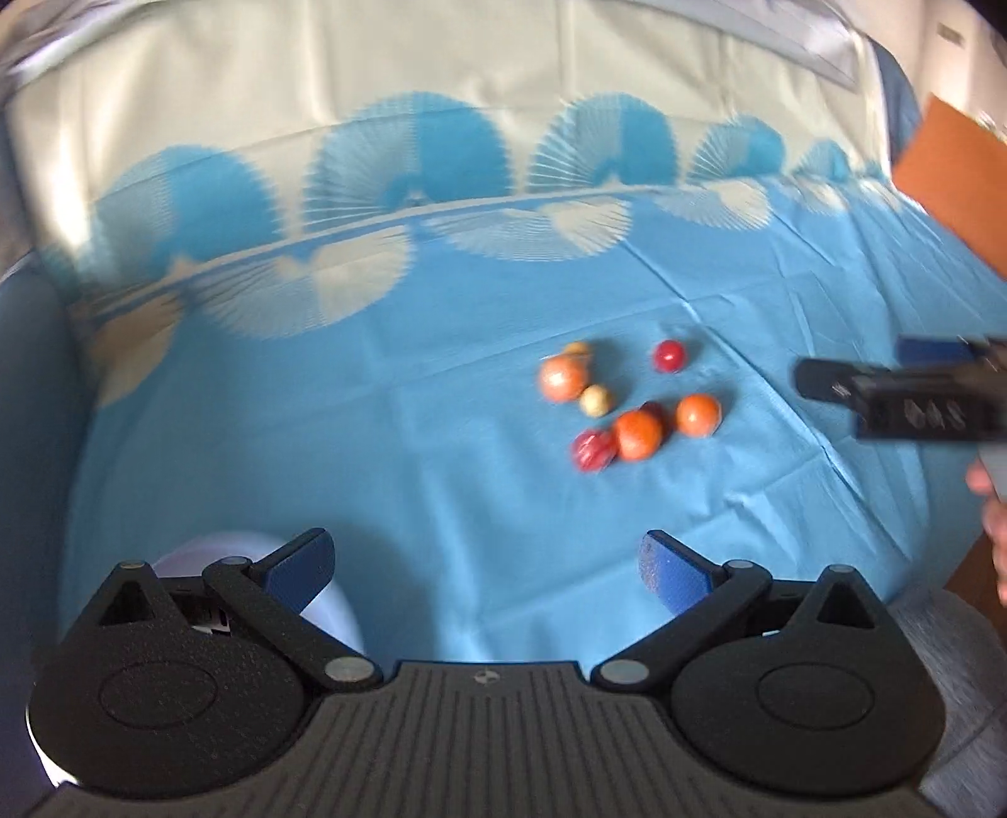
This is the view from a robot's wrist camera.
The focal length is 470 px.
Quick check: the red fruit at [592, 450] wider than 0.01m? yes
